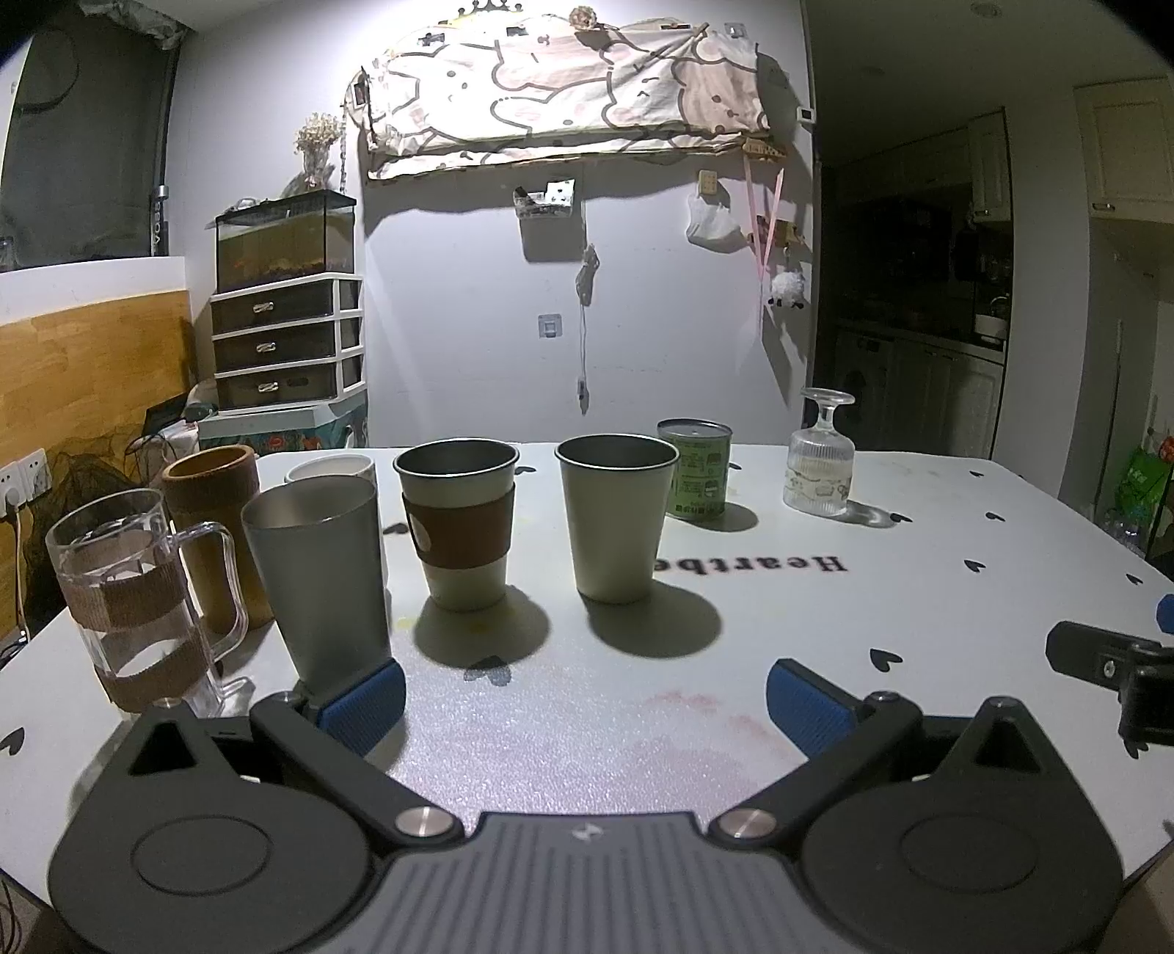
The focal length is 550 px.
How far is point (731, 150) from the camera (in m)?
1.002
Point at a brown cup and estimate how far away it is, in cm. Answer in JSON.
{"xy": [218, 492], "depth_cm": 28.6}
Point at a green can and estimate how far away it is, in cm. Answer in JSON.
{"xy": [694, 468], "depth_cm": 48.5}
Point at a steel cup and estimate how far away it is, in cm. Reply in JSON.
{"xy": [615, 516], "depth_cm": 34.1}
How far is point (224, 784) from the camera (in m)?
0.058
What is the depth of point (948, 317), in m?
1.955
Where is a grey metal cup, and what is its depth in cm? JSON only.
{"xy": [318, 585], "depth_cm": 24.2}
